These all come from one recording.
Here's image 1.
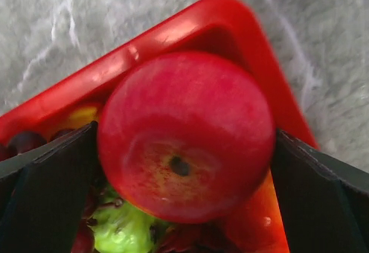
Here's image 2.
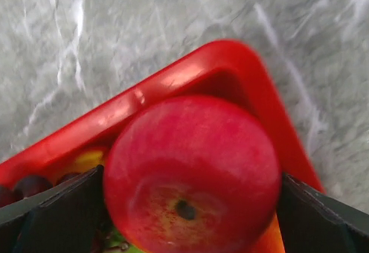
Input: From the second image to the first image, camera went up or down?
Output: down
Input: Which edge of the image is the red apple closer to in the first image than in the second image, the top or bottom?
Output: top
